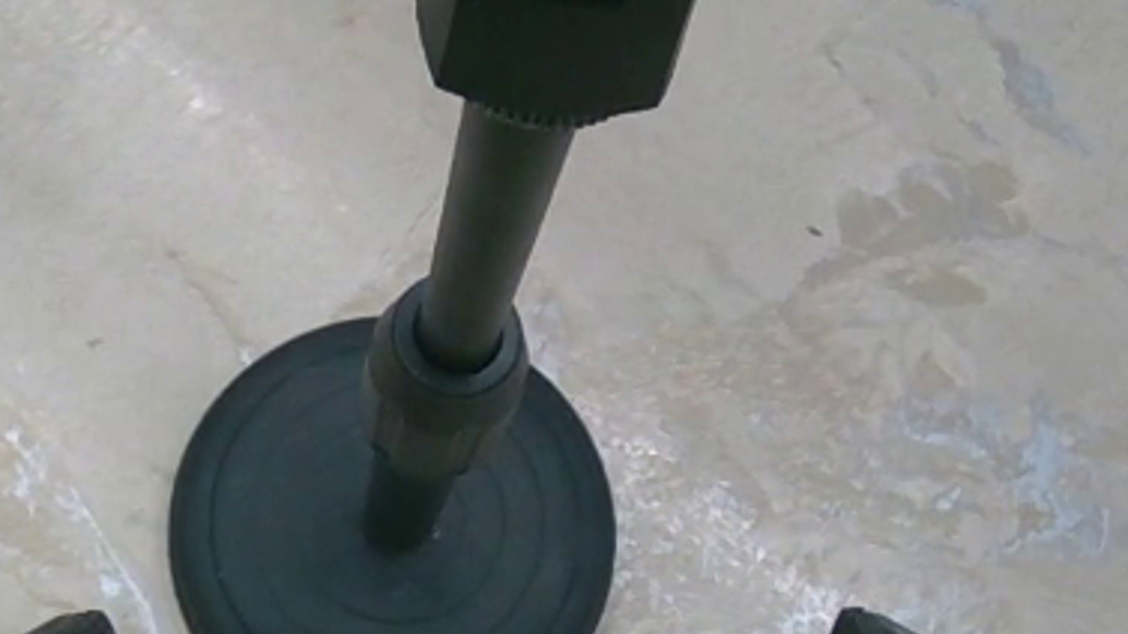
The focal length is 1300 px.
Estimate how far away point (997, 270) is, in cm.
36.8
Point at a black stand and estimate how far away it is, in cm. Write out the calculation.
Location: (390, 533)
Edge pixels: (184, 460), (577, 416)
Apparent size = √((577 − 184)² + (460 − 416)²) = 395 px
Real size ≈ 9.8 cm
Distance = focal length × real size ÷ apparent size = 1300 × 9.8 ÷ 395 = 32.3 cm
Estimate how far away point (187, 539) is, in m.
0.314
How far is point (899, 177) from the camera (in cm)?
37.1
